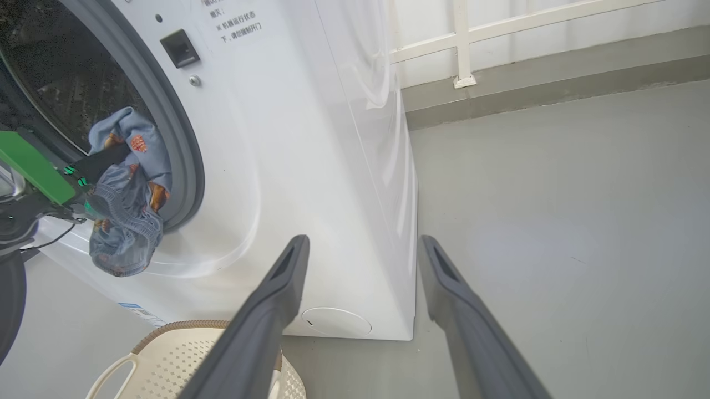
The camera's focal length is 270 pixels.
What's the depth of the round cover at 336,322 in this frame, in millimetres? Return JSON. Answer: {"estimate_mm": 371}
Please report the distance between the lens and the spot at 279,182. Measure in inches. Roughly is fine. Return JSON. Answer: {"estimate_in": 9}
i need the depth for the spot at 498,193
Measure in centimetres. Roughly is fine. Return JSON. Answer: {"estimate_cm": 57}
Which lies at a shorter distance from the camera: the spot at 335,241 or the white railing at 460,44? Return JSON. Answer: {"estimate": "spot at 335,241"}
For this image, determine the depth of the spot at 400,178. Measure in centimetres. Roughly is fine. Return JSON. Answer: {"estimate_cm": 42}
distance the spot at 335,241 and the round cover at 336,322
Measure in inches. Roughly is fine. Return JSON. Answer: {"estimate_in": 7}
